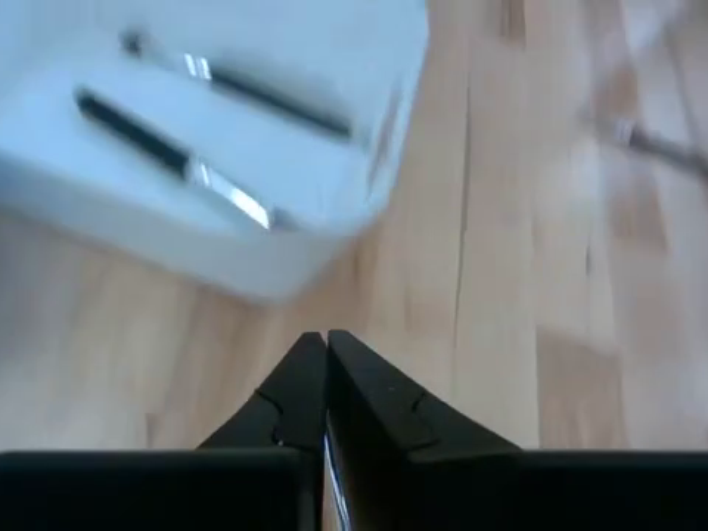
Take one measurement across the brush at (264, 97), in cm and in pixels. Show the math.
Real span ≈ 13.9 cm
Edges: (121, 37), (352, 134)
Apparent span = √((352 - 121)² + (134 - 37)²) = 251 px
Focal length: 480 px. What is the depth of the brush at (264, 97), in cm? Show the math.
Distance from the camera = focal length × real span / apparent span = 480 × 13.9 / 251 = 26.6 cm
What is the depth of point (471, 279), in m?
0.246
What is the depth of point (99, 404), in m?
0.186
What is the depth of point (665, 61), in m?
0.374
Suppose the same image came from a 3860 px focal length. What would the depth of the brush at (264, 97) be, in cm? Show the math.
Distance from the camera = focal length × real span / apparent span = 3860 × 13.9 / 251 = 213.8 cm
